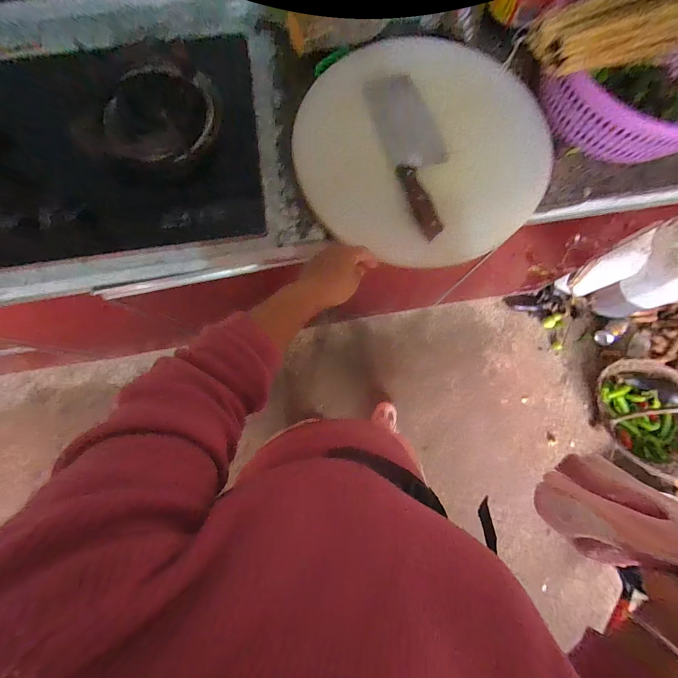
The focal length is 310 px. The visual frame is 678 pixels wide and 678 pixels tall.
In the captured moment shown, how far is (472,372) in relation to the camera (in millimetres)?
1194

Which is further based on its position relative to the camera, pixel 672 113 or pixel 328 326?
pixel 328 326

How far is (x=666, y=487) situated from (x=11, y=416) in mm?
2229

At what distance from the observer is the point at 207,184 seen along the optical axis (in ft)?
1.854

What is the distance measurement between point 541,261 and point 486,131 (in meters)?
0.915

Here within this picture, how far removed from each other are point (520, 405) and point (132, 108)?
135.8 centimetres

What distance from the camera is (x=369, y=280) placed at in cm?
118.6

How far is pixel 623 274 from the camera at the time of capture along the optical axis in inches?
38.66

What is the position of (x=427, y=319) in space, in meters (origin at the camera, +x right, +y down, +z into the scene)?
(0.336, -0.075, 1.182)

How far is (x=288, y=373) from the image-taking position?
3.812 feet

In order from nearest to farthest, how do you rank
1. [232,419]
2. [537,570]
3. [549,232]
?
[232,419]
[537,570]
[549,232]

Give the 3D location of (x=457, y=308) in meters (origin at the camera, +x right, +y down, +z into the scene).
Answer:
(0.463, -0.119, 1.220)

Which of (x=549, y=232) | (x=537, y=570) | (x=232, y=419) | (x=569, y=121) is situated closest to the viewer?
(x=232, y=419)

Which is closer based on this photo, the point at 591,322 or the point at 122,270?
the point at 122,270

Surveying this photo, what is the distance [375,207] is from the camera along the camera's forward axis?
470 millimetres

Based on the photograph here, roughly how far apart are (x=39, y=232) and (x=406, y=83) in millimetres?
595

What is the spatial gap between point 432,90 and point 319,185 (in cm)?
23.0

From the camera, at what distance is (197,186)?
55.4cm

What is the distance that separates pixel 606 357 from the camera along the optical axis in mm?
1188

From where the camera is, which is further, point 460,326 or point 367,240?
point 460,326

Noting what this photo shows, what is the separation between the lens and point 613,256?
3.129 feet

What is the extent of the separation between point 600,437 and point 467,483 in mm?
501

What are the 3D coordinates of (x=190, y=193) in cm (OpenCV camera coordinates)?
(-26.3, -25.8, 55.1)
